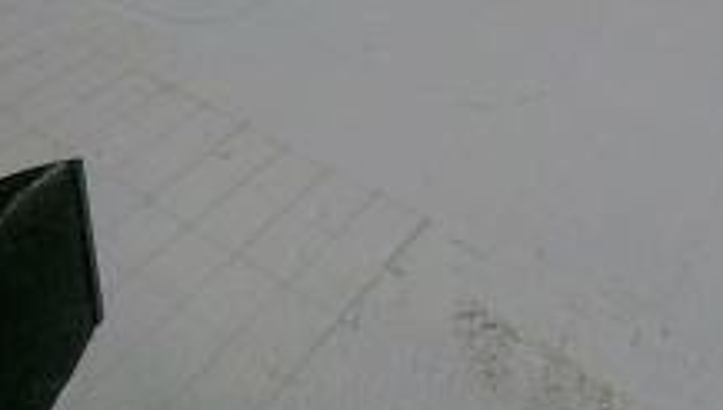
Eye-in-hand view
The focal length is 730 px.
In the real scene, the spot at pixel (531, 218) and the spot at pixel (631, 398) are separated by 7 cm, point to point.
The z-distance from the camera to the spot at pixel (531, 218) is 24 cm.
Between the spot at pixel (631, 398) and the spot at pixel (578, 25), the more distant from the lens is the spot at pixel (578, 25).
